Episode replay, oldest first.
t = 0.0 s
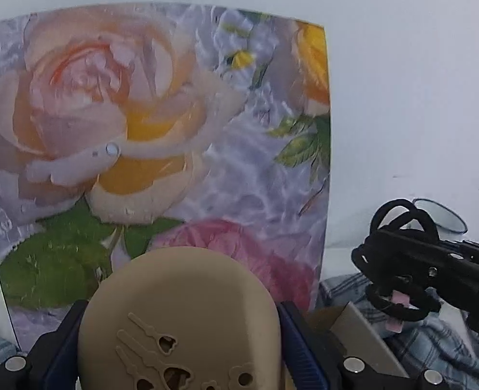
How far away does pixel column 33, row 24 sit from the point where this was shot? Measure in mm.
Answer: Roughly 160 mm from the viewpoint.
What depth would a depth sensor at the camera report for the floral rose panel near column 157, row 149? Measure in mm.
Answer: Around 210 mm.
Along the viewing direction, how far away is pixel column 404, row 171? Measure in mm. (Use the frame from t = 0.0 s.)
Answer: I'd estimate 458 mm.
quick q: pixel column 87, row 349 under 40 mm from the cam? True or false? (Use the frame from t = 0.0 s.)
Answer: false
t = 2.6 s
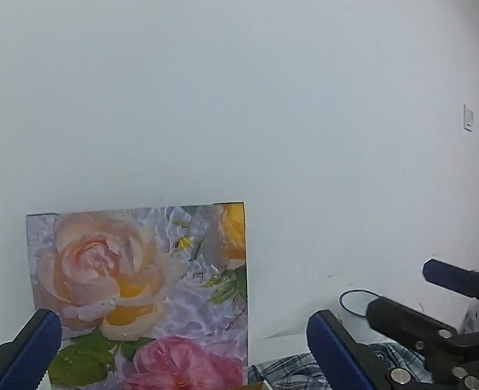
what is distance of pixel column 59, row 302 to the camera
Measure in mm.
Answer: The camera is 311 mm from pixel column 59, row 302.
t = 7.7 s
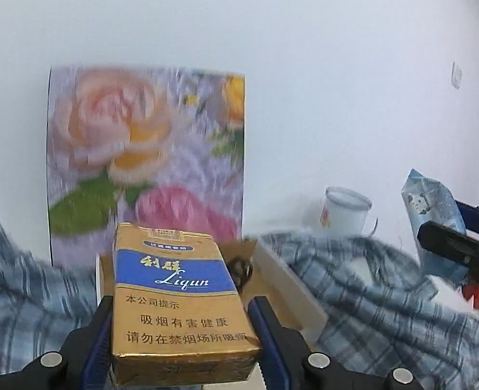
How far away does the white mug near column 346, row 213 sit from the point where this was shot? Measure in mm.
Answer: It's 565 mm away.
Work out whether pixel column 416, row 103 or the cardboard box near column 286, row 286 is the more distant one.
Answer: The farther one is pixel column 416, row 103.
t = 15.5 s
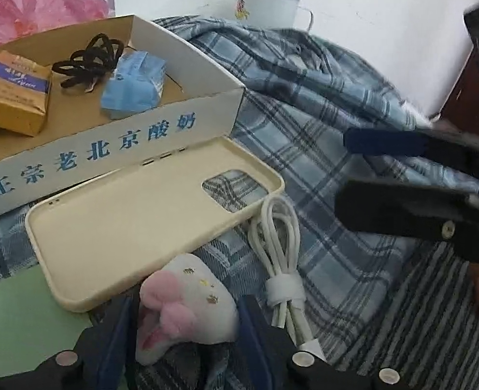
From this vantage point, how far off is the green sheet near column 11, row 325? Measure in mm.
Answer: Around 94 mm.
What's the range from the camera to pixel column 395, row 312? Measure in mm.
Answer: 141 mm.
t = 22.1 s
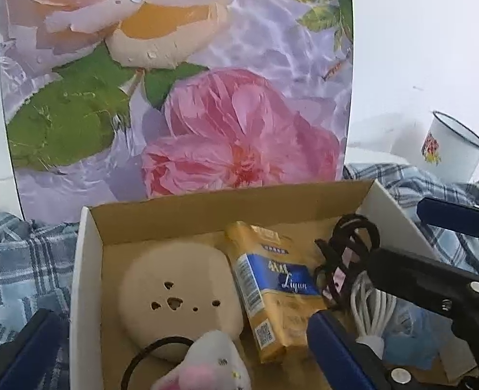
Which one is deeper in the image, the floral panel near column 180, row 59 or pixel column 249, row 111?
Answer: It's pixel column 249, row 111.
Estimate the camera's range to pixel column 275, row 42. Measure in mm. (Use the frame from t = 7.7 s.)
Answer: Approximately 510 mm.
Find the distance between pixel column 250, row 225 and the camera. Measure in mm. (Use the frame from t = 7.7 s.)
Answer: It's 628 mm away.
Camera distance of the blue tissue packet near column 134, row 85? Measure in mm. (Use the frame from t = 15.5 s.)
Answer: Around 180 mm.
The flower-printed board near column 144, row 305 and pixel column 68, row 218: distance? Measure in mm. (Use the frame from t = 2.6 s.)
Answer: They're about 152 mm apart.
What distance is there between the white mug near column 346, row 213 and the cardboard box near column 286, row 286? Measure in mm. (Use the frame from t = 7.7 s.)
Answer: About 251 mm.
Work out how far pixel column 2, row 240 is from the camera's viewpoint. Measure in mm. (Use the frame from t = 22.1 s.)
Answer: I'd say 164 mm.
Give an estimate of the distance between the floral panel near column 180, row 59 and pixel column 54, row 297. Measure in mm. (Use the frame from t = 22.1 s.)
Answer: Close to 187 mm.
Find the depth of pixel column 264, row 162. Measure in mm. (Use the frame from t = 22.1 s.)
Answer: Somewhere near 252 mm.
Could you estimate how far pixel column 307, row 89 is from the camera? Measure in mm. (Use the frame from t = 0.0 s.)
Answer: 247 mm from the camera.
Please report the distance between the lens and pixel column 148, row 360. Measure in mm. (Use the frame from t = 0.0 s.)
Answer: Around 79 mm.
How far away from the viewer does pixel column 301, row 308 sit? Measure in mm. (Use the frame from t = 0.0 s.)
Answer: I'd estimate 281 mm.
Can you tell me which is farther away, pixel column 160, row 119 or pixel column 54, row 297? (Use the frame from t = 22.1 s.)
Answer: Pixel column 160, row 119, it's more distant.
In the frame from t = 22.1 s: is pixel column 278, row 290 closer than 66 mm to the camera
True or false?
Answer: false
